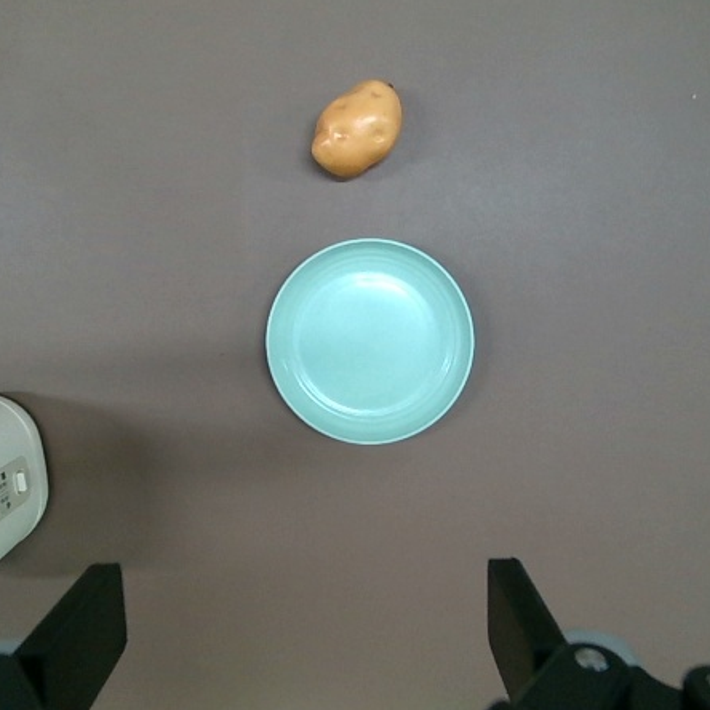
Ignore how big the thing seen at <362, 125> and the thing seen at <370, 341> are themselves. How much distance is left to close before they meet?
Approx. 0.058 m

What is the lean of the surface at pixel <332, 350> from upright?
Approx. 89°

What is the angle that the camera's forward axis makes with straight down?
Approx. 8°

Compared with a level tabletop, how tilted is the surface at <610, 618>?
Approx. 0°

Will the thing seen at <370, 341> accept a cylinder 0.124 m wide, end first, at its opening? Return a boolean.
True

